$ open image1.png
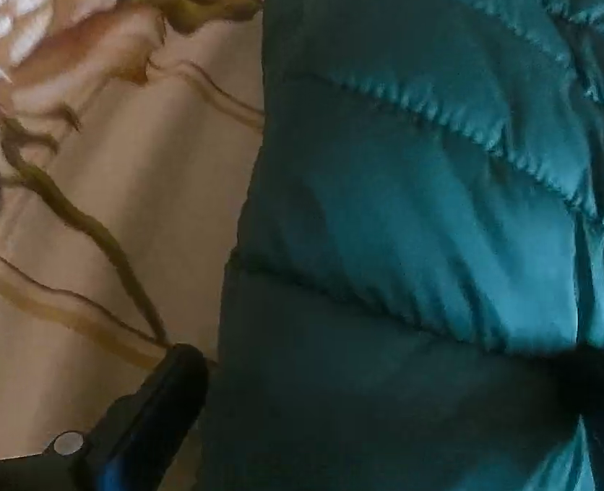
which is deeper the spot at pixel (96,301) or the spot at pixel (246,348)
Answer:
spot at pixel (96,301)
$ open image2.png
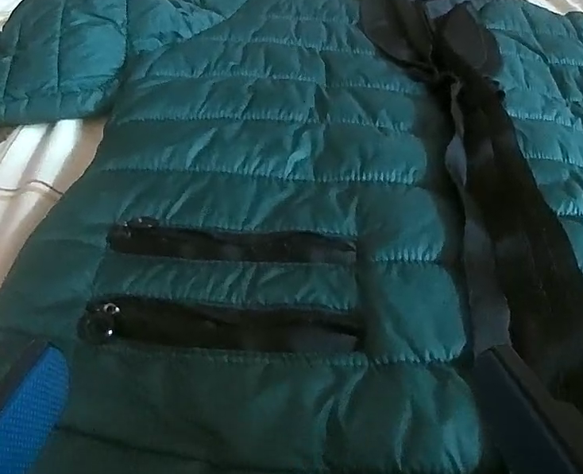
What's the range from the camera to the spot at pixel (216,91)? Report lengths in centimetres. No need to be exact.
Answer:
29
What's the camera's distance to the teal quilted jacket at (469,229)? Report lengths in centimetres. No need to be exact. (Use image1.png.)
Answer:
8
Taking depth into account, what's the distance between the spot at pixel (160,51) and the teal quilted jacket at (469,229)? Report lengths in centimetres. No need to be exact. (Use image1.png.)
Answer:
15
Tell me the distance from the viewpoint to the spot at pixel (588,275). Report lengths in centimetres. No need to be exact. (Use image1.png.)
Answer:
9
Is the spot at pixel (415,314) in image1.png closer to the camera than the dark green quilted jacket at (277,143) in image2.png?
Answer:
yes
